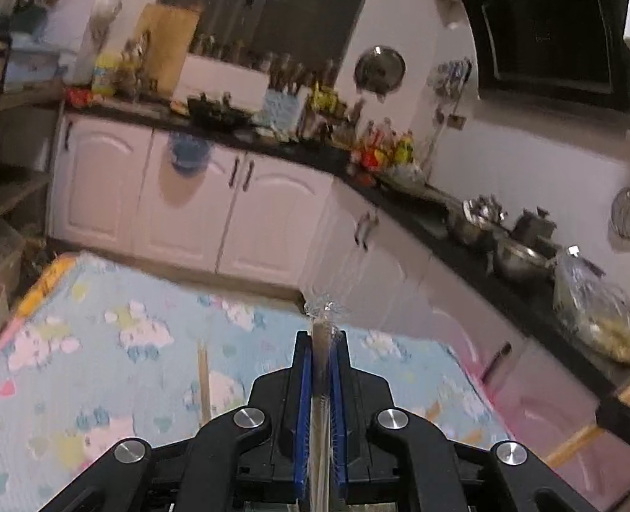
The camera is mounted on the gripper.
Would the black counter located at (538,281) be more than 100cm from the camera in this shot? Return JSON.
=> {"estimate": false}
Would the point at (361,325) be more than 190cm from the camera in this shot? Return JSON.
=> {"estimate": false}
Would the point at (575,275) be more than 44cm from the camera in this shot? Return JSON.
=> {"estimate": true}
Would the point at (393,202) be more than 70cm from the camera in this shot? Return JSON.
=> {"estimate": true}
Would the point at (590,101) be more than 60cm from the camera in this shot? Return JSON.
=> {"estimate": true}
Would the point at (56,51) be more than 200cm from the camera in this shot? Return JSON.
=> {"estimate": false}
